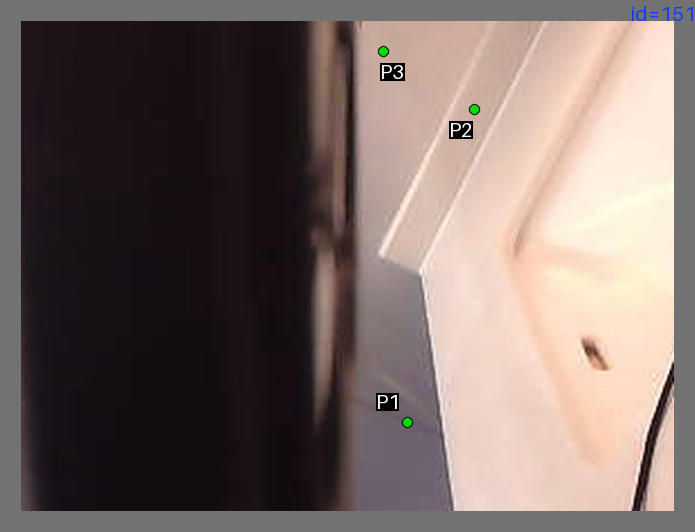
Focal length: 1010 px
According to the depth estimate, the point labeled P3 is 113.9 cm from the camera.
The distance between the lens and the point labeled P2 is 115.4 cm.
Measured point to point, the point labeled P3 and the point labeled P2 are 12.2 cm apart.
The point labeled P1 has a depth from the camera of 128.3 cm.
